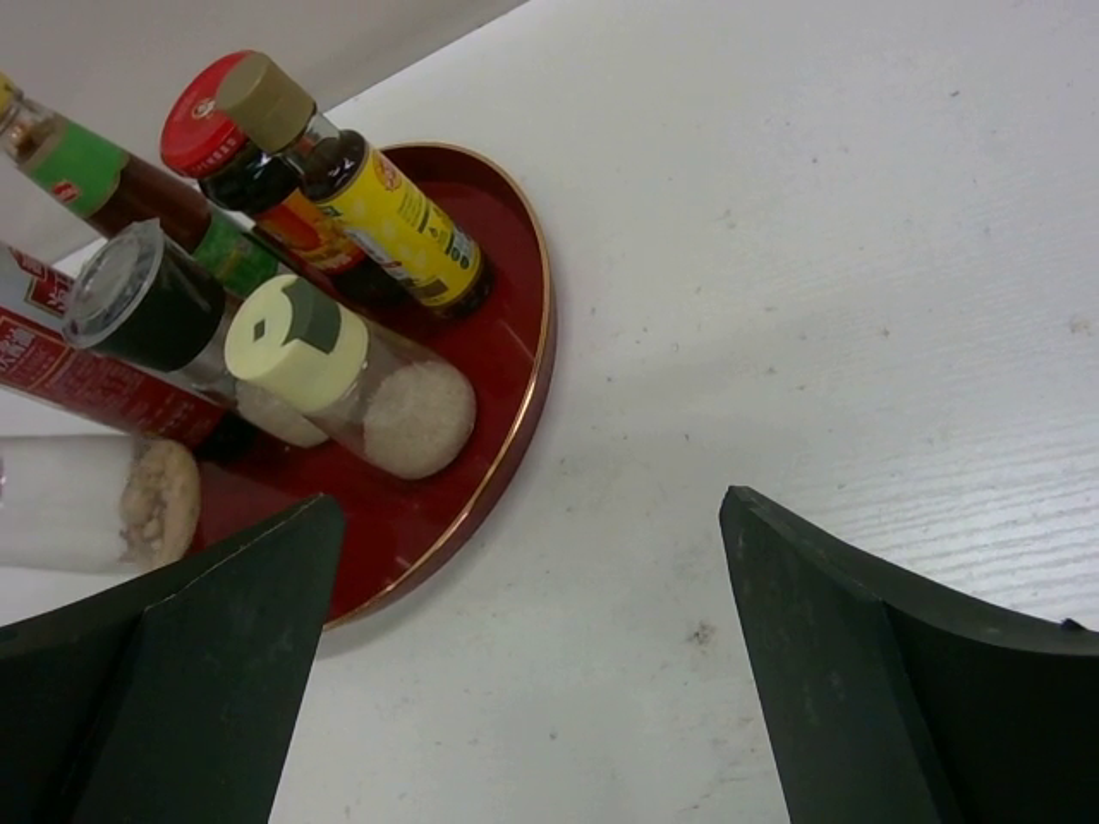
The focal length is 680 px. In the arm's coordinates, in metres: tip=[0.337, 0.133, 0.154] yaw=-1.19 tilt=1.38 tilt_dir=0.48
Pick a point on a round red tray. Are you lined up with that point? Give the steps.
Round red tray: at (406, 527)
Going straight down, the gripper lands at: (708, 614)
Offset right in the image ≈ -0.140 m
Offset up in the image ≈ 0.054 m
Image right, in the arm's axes = (cos(yaw), sin(yaw)) = (cos(-1.19), sin(-1.19)) = (0.372, -0.928)
Image up, in the arm's axes = (-sin(yaw), cos(yaw)) = (0.928, 0.372)
Move = offset right * image right + offset up * image up = -0.140 * (0.372, -0.928) + 0.054 * (0.928, 0.372) = (-0.002, 0.150) m
Target = tip + move = (0.337, 0.133) + (-0.002, 0.150) = (0.335, 0.283) m
Distance to move = sqrt((-0.002)^2 + 0.150^2) = 0.150 m
Lined up (within 0.02 m)? 0.150 >= 0.02, so no
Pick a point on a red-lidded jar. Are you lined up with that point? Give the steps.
Red-lidded jar: at (203, 146)
Going straight down, the gripper lands at: (708, 614)
Offset right in the image ≈ -0.156 m
Offset up in the image ≈ 0.187 m
Image right, in the arm's axes = (cos(yaw), sin(yaw)) = (cos(-1.19), sin(-1.19)) = (0.372, -0.928)
Image up, in the arm's axes = (-sin(yaw), cos(yaw)) = (0.928, 0.372)
Move = offset right * image right + offset up * image up = -0.156 * (0.372, -0.928) + 0.187 * (0.928, 0.372) = (0.116, 0.214) m
Target = tip + move = (0.337, 0.133) + (0.116, 0.214) = (0.453, 0.347) m
Distance to move = sqrt(0.116^2 + 0.214^2) = 0.243 m
Lined up (within 0.02 m)? 0.243 >= 0.02, so no
